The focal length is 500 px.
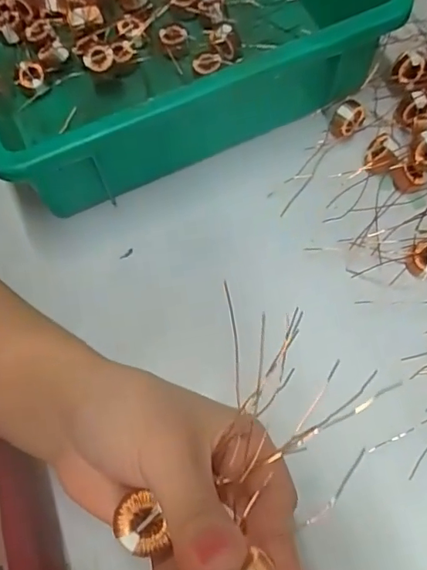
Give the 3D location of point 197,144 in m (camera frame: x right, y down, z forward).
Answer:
(-0.010, -0.097, 0.376)

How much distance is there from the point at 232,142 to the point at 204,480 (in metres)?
0.285

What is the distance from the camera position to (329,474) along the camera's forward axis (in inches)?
11.17

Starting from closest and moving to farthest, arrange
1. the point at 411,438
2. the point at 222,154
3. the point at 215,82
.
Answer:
the point at 411,438 → the point at 215,82 → the point at 222,154

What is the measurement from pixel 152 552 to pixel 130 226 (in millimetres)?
252

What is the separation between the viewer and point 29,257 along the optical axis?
0.374m

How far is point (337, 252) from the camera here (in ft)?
1.135

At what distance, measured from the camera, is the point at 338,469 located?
0.284 m

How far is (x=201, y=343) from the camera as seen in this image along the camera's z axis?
1.177 feet

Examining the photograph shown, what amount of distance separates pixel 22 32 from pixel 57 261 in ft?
0.669

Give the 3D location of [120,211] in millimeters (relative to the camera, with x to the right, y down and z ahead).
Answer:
(-68, -51, 388)

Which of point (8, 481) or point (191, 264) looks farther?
point (191, 264)

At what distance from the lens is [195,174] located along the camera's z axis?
39.4cm

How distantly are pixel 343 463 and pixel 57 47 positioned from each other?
1.225 feet

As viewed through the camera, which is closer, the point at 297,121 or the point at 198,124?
the point at 198,124

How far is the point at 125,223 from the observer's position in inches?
15.03

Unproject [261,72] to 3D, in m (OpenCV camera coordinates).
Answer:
(0.031, -0.129, 0.333)

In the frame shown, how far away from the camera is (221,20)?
425mm

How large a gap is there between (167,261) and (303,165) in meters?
0.121

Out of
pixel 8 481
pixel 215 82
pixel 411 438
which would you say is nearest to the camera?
pixel 8 481

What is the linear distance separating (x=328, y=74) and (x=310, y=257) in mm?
123

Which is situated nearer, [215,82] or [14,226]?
[215,82]

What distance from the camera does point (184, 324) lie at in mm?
360
